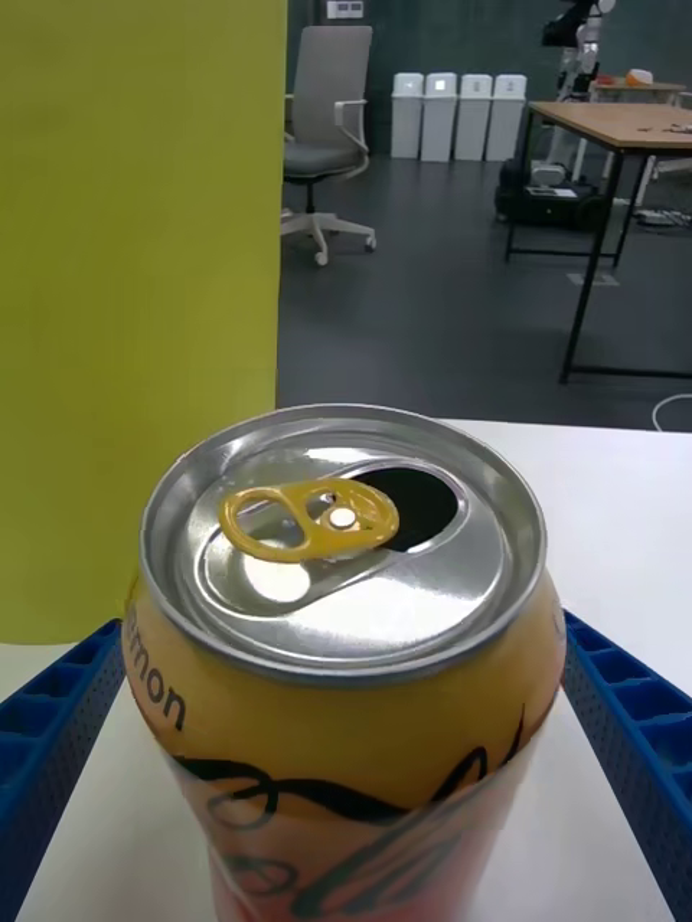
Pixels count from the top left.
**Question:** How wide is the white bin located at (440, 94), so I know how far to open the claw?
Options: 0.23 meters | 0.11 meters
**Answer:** 0.23 meters

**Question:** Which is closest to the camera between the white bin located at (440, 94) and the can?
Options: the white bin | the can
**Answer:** the can

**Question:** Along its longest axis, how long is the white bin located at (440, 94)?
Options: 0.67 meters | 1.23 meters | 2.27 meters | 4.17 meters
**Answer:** 0.67 meters

